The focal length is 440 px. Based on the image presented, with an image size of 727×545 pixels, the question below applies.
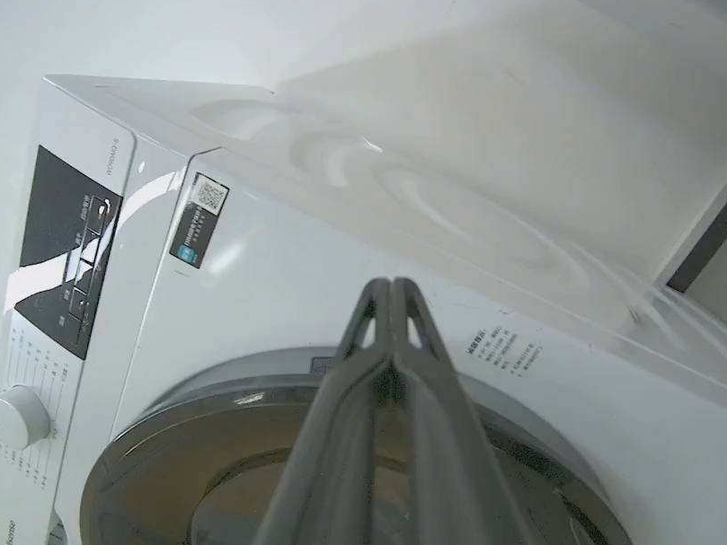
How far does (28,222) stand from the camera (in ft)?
1.162

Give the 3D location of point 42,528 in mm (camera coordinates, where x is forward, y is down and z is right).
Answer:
(450, 259, -325)

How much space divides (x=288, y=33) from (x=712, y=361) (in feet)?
2.361

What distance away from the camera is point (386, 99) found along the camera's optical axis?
72.2cm

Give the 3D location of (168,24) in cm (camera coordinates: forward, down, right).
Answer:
(71.7, -40.4, -31.7)

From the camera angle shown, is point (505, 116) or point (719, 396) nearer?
point (719, 396)

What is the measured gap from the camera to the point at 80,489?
0.422 m

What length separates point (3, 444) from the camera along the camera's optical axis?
42.8cm

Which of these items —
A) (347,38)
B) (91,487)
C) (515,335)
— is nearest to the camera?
(515,335)

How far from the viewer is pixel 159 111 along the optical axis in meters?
0.369

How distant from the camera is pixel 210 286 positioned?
13.09 inches

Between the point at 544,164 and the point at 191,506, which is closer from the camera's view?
the point at 191,506

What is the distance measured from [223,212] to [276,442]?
0.180m

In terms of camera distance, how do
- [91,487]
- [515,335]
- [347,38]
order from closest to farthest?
1. [515,335]
2. [91,487]
3. [347,38]

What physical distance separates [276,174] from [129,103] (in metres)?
0.129

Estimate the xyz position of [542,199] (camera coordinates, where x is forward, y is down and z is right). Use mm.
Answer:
(763, -129, 314)

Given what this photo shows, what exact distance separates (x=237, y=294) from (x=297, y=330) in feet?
0.168

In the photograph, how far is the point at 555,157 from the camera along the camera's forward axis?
737 mm

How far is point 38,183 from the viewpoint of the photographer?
34.5 centimetres

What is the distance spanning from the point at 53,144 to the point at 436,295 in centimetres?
30.4

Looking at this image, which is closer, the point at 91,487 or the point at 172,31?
the point at 91,487

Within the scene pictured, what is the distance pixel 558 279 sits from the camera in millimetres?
430

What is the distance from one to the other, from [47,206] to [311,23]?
0.513 meters
